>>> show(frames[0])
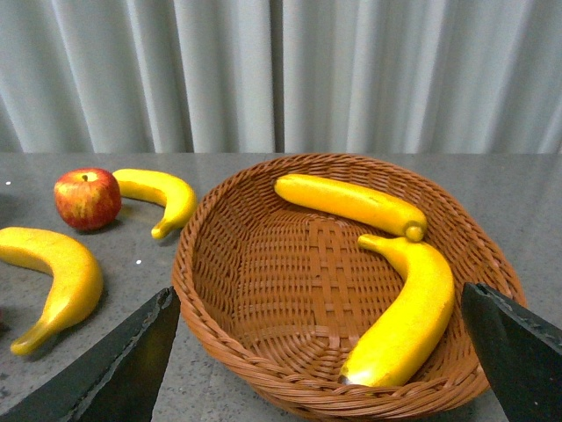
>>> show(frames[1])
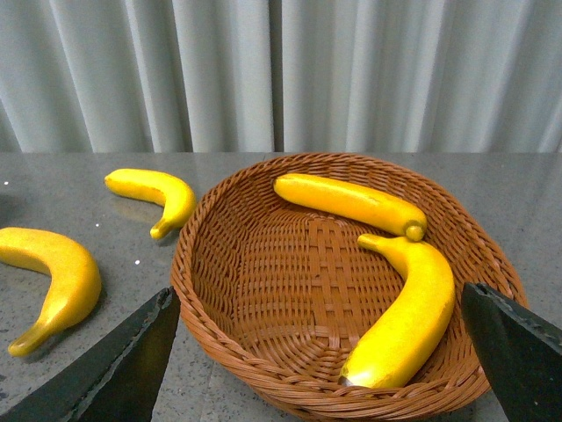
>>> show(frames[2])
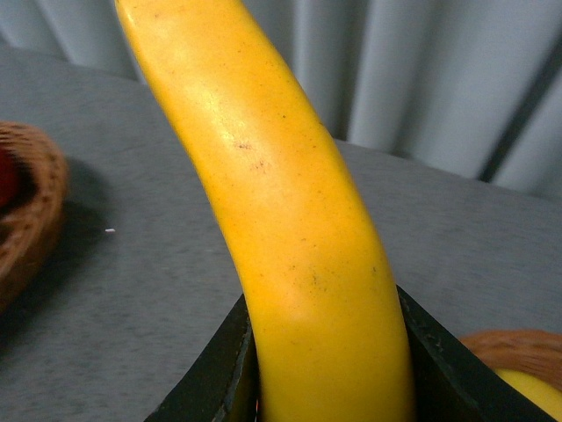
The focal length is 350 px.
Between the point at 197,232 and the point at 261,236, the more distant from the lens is the point at 197,232.
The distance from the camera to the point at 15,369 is twenty-seven centimetres.
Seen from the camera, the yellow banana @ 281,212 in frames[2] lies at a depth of seven centimetres.
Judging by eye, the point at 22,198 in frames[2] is thirty-six centimetres from the camera.
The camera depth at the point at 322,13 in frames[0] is fifty-six centimetres.
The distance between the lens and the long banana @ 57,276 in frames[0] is thirty centimetres.
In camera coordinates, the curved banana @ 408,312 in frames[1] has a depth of twenty-four centimetres.
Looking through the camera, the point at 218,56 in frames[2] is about eight centimetres away.
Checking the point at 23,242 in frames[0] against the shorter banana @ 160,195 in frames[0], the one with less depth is the point at 23,242 in frames[0].
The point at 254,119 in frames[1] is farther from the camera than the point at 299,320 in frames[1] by thirty-five centimetres.
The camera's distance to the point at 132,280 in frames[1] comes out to thirty-four centimetres.
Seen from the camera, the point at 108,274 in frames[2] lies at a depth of thirty-two centimetres.
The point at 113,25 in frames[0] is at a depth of fifty-nine centimetres.
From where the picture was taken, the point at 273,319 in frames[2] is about seven centimetres away.
